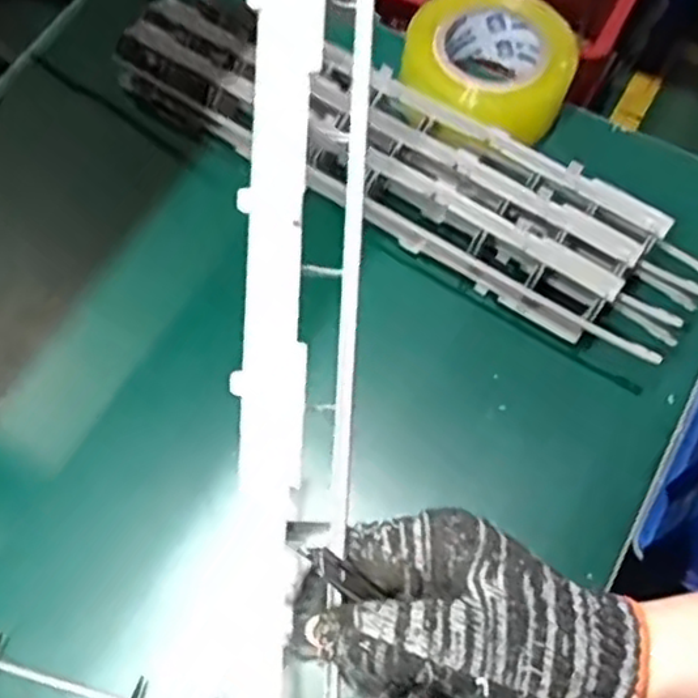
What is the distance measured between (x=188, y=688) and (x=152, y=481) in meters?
0.13

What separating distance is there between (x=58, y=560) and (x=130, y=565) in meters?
0.05

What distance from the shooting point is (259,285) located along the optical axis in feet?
0.91

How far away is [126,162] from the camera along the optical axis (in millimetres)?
673

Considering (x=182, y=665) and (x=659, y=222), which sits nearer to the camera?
(x=182, y=665)

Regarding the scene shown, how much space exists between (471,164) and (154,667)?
1.344ft

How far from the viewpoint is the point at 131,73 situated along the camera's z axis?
0.68 meters

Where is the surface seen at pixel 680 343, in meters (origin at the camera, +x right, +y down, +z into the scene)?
(0.229, -0.002, 0.611)

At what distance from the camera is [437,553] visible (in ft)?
0.97

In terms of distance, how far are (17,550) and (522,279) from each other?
40.4cm

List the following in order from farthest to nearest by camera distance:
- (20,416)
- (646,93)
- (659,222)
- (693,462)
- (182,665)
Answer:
(646,93), (693,462), (659,222), (20,416), (182,665)

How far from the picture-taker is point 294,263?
27.5 cm

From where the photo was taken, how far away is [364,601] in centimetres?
28.6

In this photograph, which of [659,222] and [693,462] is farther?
[693,462]

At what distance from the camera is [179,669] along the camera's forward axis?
1.626 feet

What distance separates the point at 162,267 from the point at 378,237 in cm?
16.6

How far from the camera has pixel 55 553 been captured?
0.51 metres

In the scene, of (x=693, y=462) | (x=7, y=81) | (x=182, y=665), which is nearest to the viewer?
(x=182, y=665)

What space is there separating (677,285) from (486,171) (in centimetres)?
15.5

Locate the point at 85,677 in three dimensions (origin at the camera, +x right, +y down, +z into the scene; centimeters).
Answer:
(-15.9, 19.9, 48.3)

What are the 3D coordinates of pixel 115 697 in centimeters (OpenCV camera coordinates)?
(-13.9, 20.9, 47.9)

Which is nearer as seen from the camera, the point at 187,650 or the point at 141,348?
the point at 187,650

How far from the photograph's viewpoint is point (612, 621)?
298 mm
